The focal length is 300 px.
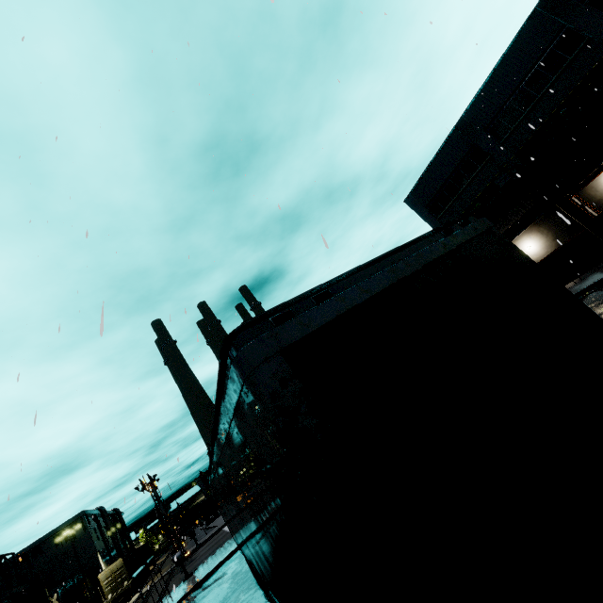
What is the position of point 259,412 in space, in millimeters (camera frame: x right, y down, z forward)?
(-216, 571, 1554)

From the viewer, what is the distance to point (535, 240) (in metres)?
25.1

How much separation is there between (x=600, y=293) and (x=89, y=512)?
83083 mm

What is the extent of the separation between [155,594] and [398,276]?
35.5 meters

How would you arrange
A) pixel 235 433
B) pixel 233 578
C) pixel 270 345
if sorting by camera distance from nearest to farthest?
pixel 270 345, pixel 235 433, pixel 233 578

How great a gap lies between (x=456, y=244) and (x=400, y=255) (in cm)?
54

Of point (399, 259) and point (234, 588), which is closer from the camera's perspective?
point (399, 259)

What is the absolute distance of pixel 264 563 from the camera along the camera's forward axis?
527cm

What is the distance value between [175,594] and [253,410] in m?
25.0

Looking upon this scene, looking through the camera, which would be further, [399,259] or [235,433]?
[235,433]

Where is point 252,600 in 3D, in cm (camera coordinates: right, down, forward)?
(-173, 1047, 1055)

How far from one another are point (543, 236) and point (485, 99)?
11952mm

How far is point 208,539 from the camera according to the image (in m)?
33.8

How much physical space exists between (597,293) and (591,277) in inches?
128

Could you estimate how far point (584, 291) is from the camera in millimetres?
14859

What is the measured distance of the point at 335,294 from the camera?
1856 millimetres

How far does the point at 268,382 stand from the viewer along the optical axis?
1.43 metres

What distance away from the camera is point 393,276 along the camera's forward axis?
2.00 meters

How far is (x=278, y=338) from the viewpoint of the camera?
1.53m

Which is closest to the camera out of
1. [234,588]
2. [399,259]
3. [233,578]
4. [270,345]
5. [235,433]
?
[270,345]

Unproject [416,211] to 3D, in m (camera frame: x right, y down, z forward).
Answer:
(12.23, -9.53, 31.94)

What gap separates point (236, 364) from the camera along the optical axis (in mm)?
1519
